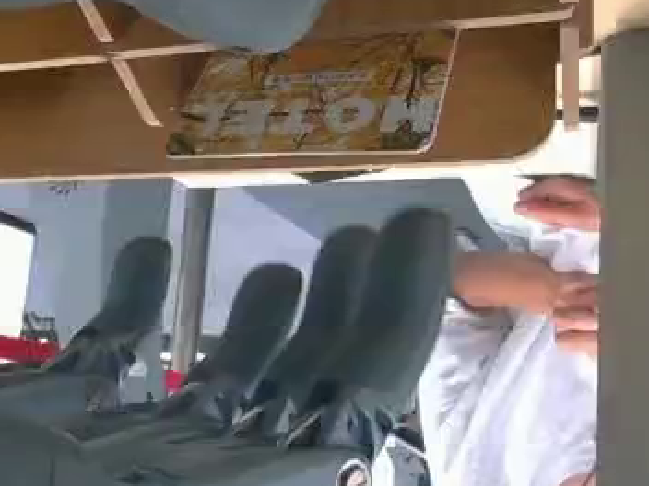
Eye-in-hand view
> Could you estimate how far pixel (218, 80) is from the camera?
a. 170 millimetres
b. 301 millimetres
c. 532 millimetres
a
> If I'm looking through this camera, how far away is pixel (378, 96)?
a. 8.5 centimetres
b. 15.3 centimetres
b
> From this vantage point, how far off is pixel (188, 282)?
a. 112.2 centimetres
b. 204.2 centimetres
b
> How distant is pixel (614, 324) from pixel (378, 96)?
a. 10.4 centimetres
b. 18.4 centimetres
b
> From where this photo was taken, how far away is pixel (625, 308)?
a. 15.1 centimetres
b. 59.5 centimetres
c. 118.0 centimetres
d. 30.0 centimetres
d
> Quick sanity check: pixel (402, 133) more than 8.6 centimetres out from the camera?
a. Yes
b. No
a
